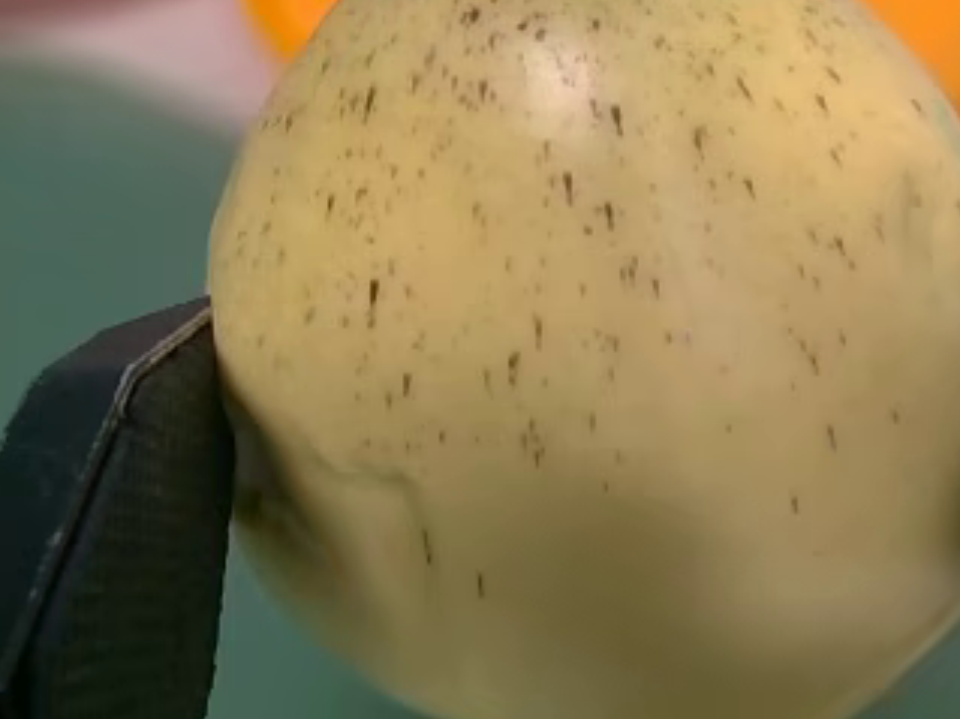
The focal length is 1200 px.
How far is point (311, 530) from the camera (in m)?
0.085
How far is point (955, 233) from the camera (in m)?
0.083
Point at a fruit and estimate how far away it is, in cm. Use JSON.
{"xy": [615, 314], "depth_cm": 7.4}
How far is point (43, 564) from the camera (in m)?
0.062
